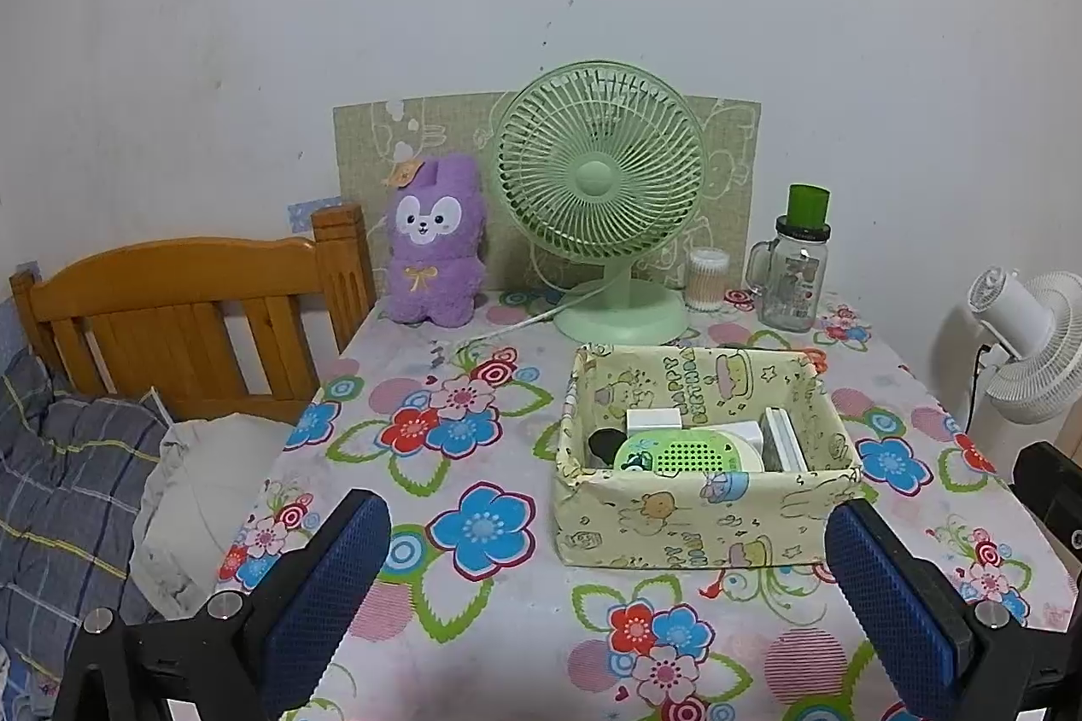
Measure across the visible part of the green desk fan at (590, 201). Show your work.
Actual span ≈ 20.0 cm
Edges: (498, 194), (693, 209)
Span in the image = √((693 − 498)² + (209 − 194)²) = 196 px
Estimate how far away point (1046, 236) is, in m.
0.783
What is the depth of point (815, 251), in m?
0.612
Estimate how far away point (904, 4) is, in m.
0.576
